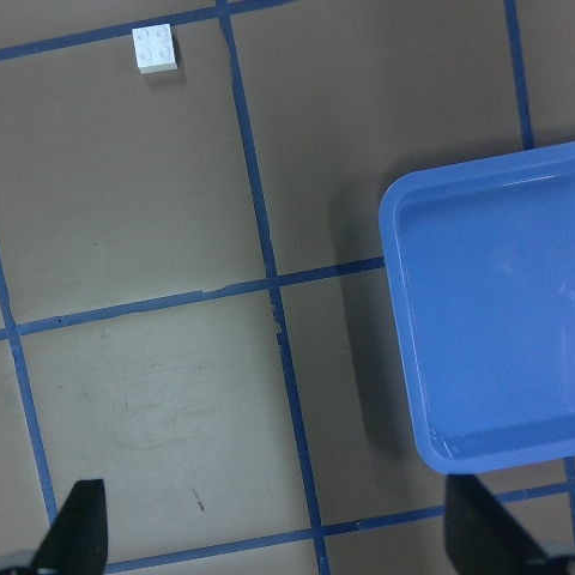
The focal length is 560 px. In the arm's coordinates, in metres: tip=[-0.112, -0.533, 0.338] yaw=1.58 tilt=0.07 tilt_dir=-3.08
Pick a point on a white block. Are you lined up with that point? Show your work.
White block: at (155, 48)
Spot straight below the gripper: (247, 336)
Offset right in the picture ≈ -0.071 m
Offset up in the picture ≈ 0.243 m
Picture right, in the arm's axes = (cos(yaw), sin(yaw)) = (cos(1.58), sin(1.58)) = (-0.009, 1.000)
Picture up, in the arm's axes = (-sin(yaw), cos(yaw)) = (-1.000, -0.009)
Move = offset right * picture right + offset up * picture up = -0.071 * (-0.009, 1.000) + 0.243 * (-1.000, -0.009) = (-0.242, -0.073) m
New position = tip + move = (-0.112, -0.533) + (-0.242, -0.073) = (-0.354, -0.606) m
Distance to move = sqrt((-0.242)^2 + (-0.073)^2) = 0.253 m
Lined up (within 0.02 m)? 0.253 >= 0.02, so no
